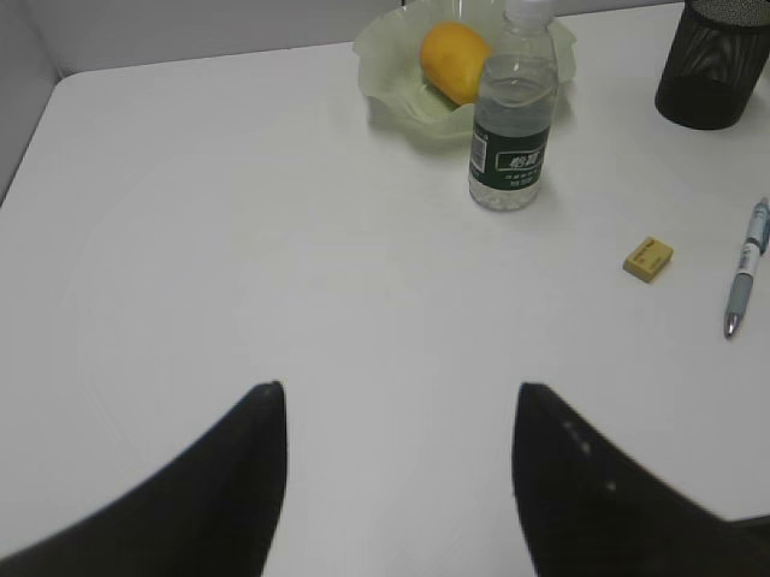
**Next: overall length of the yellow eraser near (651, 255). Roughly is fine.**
3cm

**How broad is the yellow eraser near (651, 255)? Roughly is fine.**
2cm

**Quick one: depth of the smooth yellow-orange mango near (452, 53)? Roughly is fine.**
56cm

